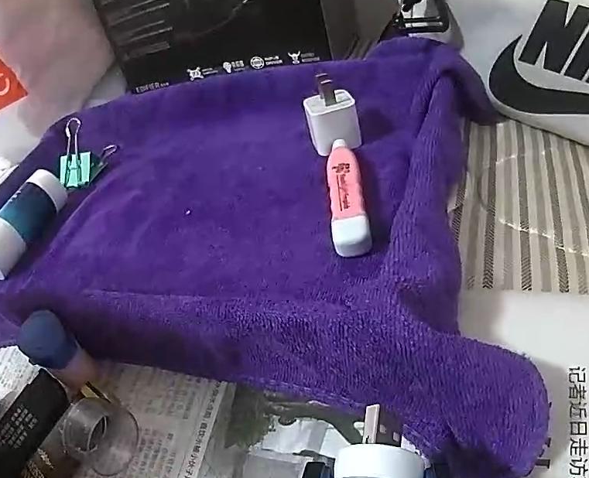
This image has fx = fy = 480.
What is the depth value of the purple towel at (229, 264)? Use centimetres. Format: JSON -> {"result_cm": 22.2}
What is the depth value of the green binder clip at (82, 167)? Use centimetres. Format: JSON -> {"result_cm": 34.0}
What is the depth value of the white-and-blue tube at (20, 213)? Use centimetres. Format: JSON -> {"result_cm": 28.8}
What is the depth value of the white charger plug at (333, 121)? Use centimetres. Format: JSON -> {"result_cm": 25.9}
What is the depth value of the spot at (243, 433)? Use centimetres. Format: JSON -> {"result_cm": 16.0}
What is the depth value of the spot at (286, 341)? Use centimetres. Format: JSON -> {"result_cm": 14.7}
